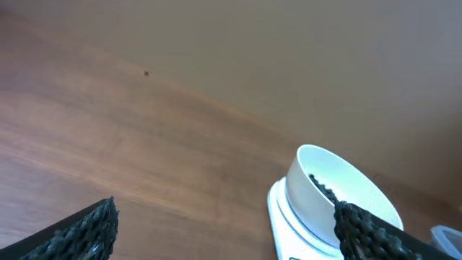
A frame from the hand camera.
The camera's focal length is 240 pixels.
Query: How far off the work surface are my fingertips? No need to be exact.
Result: The fingertips are 0.17 metres off the work surface.
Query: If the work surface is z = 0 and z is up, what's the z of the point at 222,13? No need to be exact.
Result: Measured up from the work surface, the point at 222,13 is at 0.20 metres.
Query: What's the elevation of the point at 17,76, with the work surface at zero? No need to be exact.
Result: Relative to the work surface, the height of the point at 17,76 is 0.00 metres.
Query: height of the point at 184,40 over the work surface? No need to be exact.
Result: The point at 184,40 is 0.11 metres above the work surface.
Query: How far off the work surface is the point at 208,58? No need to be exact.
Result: The point at 208,58 is 0.09 metres above the work surface.
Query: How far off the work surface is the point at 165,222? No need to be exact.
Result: The point at 165,222 is 0.00 metres above the work surface.
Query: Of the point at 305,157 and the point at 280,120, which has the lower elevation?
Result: The one that's lower is the point at 280,120.
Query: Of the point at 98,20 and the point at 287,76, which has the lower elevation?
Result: Of the point at 98,20 and the point at 287,76, the point at 98,20 is lower.
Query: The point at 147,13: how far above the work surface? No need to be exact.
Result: Measured up from the work surface, the point at 147,13 is at 0.12 metres.
